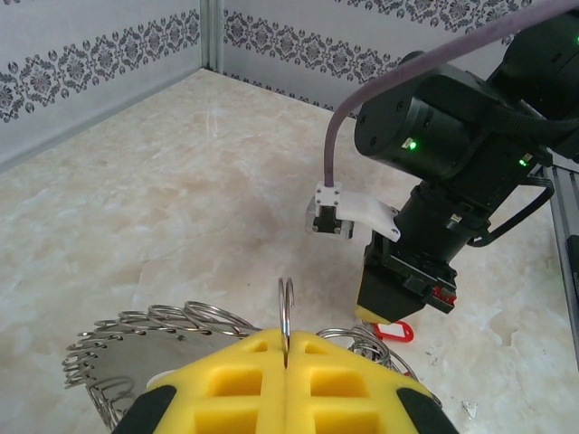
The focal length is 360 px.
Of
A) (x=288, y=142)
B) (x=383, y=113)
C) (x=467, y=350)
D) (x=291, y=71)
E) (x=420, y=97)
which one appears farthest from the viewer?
(x=291, y=71)

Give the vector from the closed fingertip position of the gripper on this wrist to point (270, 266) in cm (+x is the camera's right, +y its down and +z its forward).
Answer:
(-1.6, 1.8, 31.1)

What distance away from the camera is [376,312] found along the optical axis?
0.314m

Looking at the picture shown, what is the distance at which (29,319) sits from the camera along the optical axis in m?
0.324

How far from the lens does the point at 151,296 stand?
1.176ft

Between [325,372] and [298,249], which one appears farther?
[298,249]

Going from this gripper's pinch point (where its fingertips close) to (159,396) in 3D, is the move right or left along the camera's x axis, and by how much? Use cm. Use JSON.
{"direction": "left", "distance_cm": 2.2}

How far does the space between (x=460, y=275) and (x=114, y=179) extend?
1.519ft

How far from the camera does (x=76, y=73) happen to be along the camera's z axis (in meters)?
0.548

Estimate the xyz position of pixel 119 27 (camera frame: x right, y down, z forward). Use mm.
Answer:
(-273, -321, 588)

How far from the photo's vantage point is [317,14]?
0.683 metres

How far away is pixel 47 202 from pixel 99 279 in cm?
14.6

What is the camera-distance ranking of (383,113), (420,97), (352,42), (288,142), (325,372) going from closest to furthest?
1. (325,372)
2. (420,97)
3. (383,113)
4. (288,142)
5. (352,42)

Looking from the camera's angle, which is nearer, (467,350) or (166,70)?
(467,350)

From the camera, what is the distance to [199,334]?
0.387 feet

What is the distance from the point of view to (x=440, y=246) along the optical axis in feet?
0.895

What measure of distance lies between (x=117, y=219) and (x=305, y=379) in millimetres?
415

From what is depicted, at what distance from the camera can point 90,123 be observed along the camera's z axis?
23.08 inches

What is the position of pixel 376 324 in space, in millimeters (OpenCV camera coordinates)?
(94, 105, 356)

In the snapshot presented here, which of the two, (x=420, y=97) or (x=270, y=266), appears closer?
(x=420, y=97)

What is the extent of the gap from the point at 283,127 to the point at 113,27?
32.2 centimetres

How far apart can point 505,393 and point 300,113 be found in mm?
535

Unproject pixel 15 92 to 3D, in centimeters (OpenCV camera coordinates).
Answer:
(-36.3, -17.3, 47.8)

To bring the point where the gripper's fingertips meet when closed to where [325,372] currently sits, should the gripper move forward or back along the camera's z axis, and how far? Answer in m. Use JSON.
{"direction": "back", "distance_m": 0.022}

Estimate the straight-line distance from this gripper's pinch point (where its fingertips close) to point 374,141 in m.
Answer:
0.172

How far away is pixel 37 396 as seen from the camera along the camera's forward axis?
28.1 centimetres

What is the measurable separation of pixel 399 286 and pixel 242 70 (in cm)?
69.0
